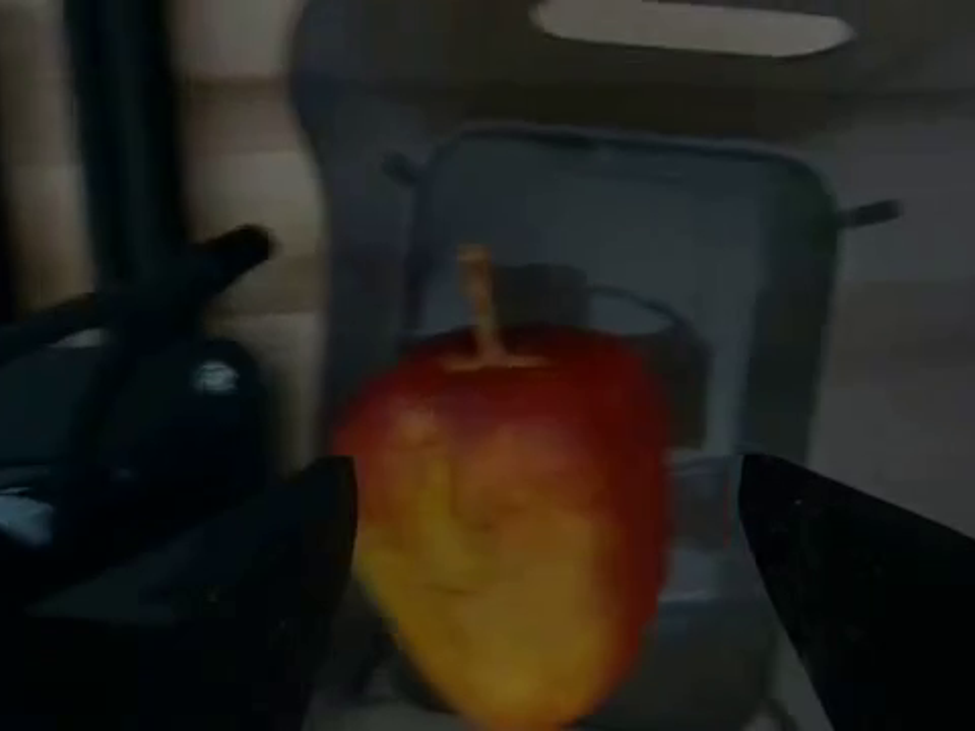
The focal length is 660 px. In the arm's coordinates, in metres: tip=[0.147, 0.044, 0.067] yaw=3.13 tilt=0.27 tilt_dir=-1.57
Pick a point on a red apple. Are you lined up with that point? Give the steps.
Red apple: at (506, 506)
Where the gripper would land: (553, 461)
Gap right in the picture ≈ -0.009 m
Gap up in the picture ≈ -0.008 m
Picture right, in the arm's axes = (cos(yaw), sin(yaw)) = (cos(3.13), sin(3.13)) = (-1.000, 0.012)
Picture up, in the arm's axes = (-sin(yaw), cos(yaw)) = (-0.012, -1.000)
Move = gap right × picture right + gap up × picture up = -0.009 × (-1.000, 0.012) + (-0.008) × (-0.012, -1.000) = (0.009, 0.008) m
Goal = tip + move = (0.147, 0.044) + (0.009, 0.008) = (0.156, 0.052) m
Length of the move = √(0.009² + 0.008²) = 0.012 m
Lined up (within 0.02 m)? 0.012 < 0.02, so yes
